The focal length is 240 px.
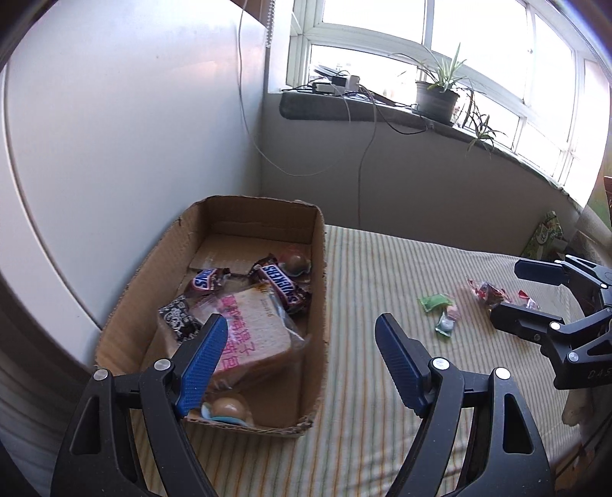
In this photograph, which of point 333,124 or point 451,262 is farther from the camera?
point 333,124

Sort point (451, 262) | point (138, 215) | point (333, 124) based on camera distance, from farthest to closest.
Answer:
point (333, 124) > point (451, 262) > point (138, 215)

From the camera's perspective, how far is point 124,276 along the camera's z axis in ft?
0.589

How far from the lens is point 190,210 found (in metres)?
0.274

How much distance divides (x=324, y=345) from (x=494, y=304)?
0.920 ft

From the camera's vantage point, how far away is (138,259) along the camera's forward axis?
0.201 metres

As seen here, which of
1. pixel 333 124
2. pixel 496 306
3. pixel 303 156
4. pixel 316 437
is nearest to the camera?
pixel 316 437

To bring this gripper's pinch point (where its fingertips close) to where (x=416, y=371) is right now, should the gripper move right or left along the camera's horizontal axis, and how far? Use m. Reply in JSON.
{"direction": "right", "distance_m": 0.040}

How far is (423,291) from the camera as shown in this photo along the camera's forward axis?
0.281 metres

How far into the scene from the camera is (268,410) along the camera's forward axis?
0.159 m

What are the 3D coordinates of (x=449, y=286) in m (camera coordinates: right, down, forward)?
(0.215, 0.046, 0.291)

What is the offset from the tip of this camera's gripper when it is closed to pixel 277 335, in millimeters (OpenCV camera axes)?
(-18, 29, 46)

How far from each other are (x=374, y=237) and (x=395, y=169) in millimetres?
365

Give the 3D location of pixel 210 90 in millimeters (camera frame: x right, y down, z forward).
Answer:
(-136, -247, 271)

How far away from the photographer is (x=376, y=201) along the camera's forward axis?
2.227 feet

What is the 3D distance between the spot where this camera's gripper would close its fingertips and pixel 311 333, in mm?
77

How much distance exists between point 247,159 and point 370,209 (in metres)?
0.397

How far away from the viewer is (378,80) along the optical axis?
1047mm

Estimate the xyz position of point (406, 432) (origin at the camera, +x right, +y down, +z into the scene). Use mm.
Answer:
(92, 155, 145)

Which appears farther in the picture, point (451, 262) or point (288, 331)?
point (451, 262)

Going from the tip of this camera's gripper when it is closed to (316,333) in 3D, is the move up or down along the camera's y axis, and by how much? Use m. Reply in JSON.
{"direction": "down", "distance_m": 0.028}

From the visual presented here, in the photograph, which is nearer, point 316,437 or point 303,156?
point 316,437

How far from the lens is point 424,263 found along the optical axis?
32.3 cm

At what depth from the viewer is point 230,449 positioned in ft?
0.427

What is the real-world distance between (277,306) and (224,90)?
361 millimetres

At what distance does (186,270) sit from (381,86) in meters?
1.428

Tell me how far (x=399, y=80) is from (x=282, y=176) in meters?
1.075
